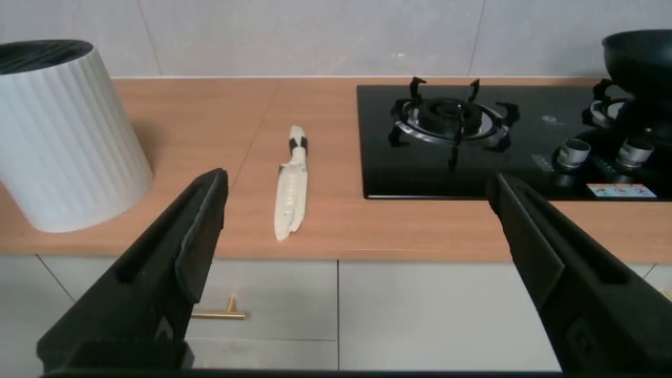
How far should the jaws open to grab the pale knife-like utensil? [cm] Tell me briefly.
Width-wise, the pale knife-like utensil comes in at 4.1 centimeters.
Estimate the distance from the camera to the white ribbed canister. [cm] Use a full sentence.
In this image, the depth of the white ribbed canister is roughly 40.8 centimeters.
